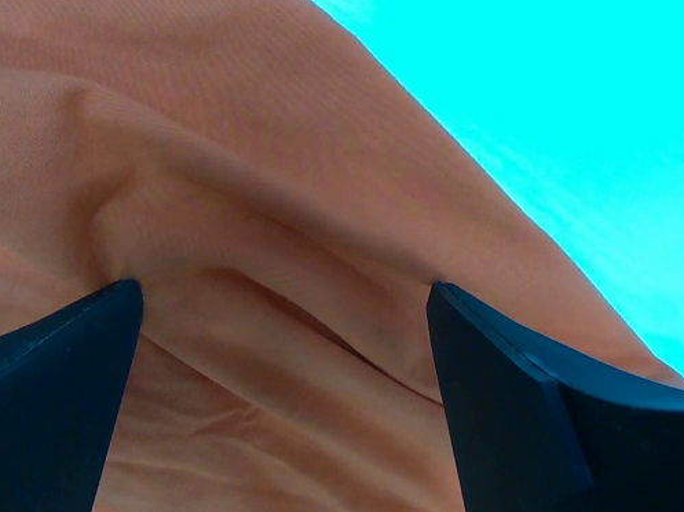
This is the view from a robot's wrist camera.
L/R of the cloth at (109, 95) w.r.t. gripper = left
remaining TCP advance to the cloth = 2.5 cm
